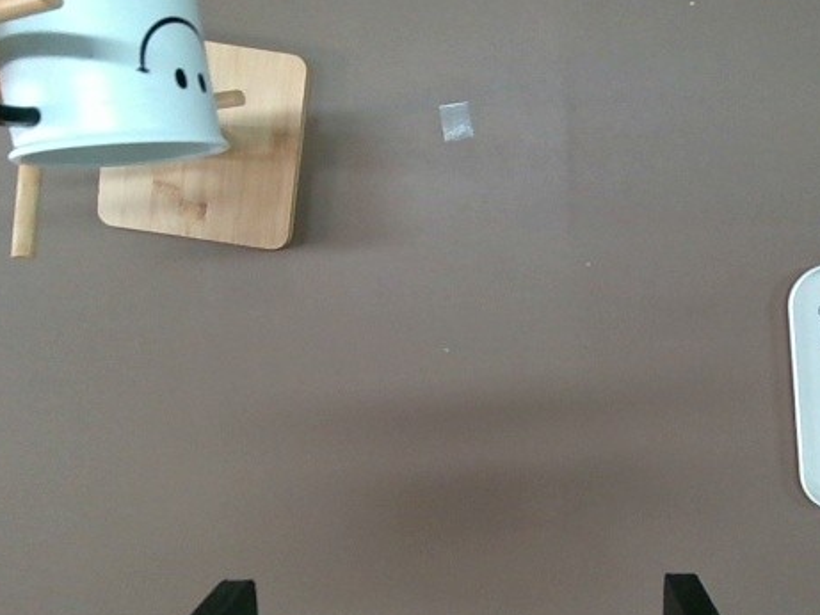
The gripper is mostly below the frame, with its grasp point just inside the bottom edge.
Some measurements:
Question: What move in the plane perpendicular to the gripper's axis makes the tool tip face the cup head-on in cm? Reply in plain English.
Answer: 16.4 cm left and 16.1 cm up, roughly.

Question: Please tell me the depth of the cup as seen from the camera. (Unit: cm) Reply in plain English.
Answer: It's roughly 29.2 cm from the lens.

